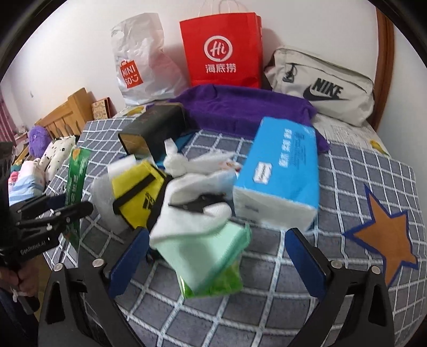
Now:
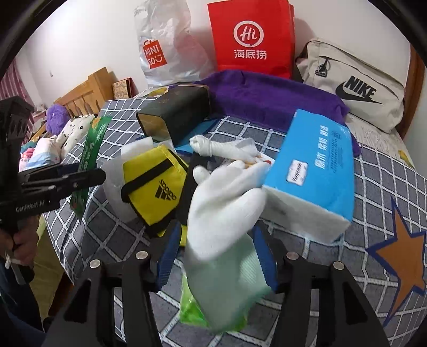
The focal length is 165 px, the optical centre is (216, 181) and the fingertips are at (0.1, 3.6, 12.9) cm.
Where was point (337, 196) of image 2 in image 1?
[302, 189]
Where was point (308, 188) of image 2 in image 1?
[274, 185]
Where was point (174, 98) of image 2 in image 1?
[151, 118]
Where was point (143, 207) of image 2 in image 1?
[133, 217]
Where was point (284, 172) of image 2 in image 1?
[251, 174]
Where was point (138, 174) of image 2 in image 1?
[125, 190]
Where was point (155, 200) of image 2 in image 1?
[143, 211]
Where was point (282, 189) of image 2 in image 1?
[250, 188]
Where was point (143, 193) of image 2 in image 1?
[131, 205]
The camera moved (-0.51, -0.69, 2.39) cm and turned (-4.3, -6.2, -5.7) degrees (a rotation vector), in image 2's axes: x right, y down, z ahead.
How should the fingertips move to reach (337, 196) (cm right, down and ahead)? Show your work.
Match in image 1: (302, 189)
Lens distortion: too large to triangulate
Depth by eye ≈ 11.0 cm
Right of the camera ≈ 10.0 cm
Down from the camera ≈ 1.2 cm
Offset = (right, down, depth) − fingertips = (10.0, 1.2, 11.0) − (0.1, 3.6, 12.9) = (9.9, -2.4, -1.9) cm
Is that point where the fingertips would close? no
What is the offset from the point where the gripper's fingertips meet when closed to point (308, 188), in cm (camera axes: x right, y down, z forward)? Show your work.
Match in image 1: (274, 185)
Lens distortion: too large to triangulate
Depth by eye ≈ 11.9 cm
Right of the camera ≈ 7.5 cm
Down from the camera ≈ 0.6 cm
Offset = (right, down, depth) − fingertips = (7.5, 0.6, 11.9) − (0.1, 3.6, 12.9) = (7.4, -3.0, -1.0) cm
Is that point where the fingertips would close? no
